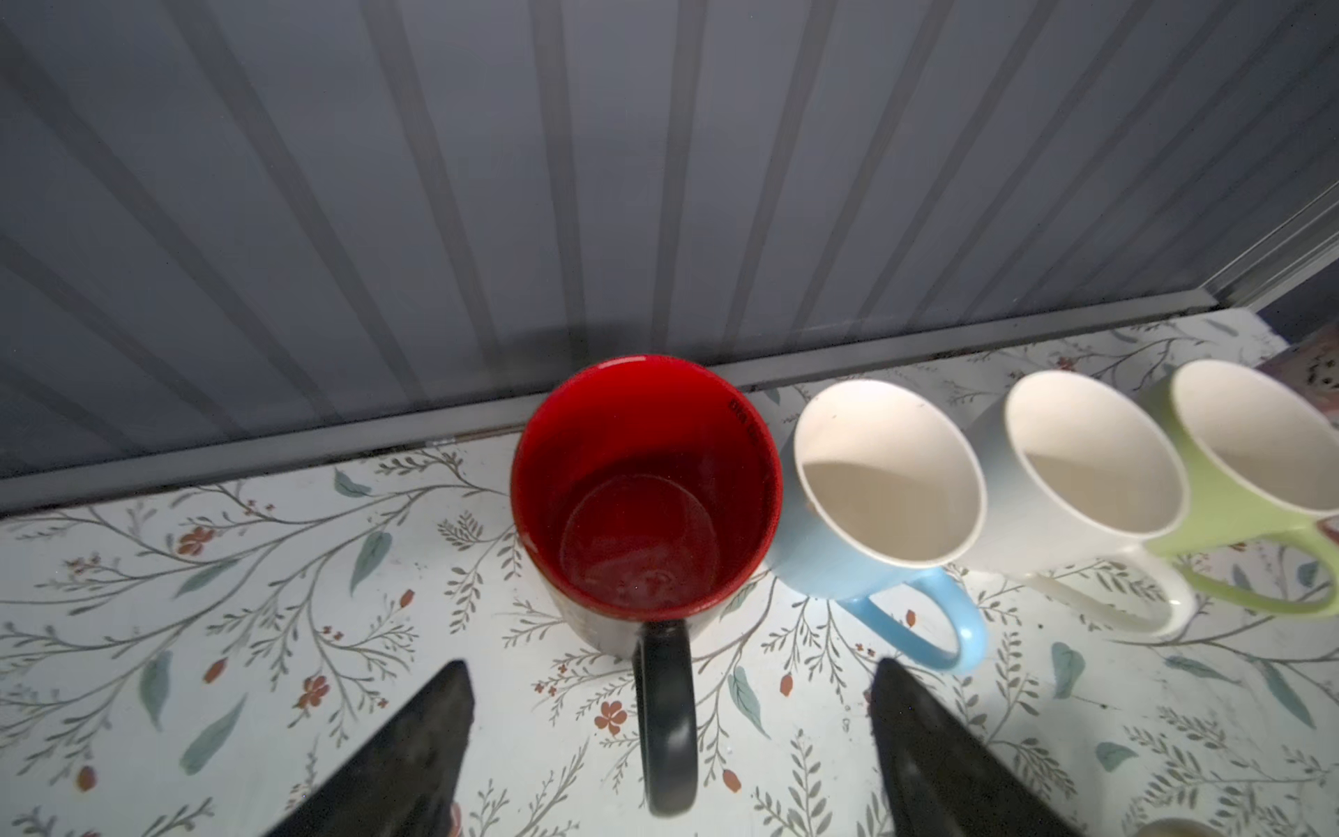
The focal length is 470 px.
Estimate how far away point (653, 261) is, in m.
0.272
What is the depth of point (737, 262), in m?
0.287
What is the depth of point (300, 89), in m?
0.169
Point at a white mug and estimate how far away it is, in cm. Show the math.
Pixel: (1081, 463)
Opposite edges: (1050, 597), (1130, 400)
Span in pixels = sqrt((1130 - 1050)**2 + (597 - 400)**2) = 213 px
Physical span ~ 12.2 cm
Depth = focal length * physical span / span in pixels = 470 * 12.2 / 213 = 26.9 cm
